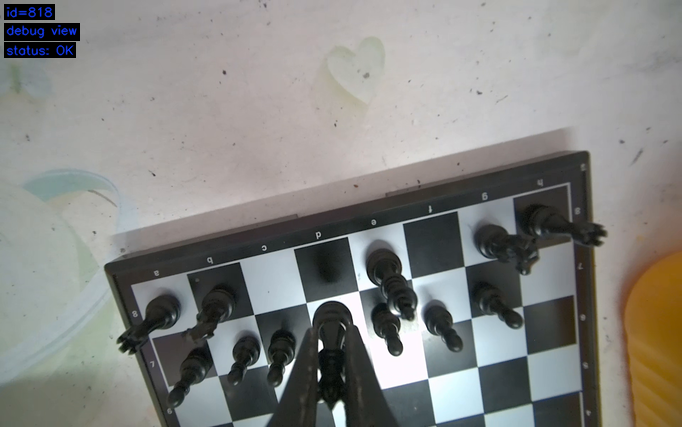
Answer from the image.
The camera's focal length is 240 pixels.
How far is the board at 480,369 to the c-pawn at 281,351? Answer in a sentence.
I'd say 4.9 inches.

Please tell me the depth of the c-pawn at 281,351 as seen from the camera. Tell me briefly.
Maybe 5.4 inches.

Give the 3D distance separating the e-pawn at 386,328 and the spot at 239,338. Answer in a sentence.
They're about 3.4 inches apart.

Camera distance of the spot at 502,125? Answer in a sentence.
It's about 5.7 inches away.

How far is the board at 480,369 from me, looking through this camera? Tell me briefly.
Depth: 5.9 inches.

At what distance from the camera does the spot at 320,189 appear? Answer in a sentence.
The spot at 320,189 sits about 5.9 inches away.

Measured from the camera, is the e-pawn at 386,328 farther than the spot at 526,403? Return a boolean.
false

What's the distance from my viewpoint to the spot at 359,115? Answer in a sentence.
The depth is 5.6 inches.

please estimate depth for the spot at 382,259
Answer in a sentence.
The depth is 5.1 inches.

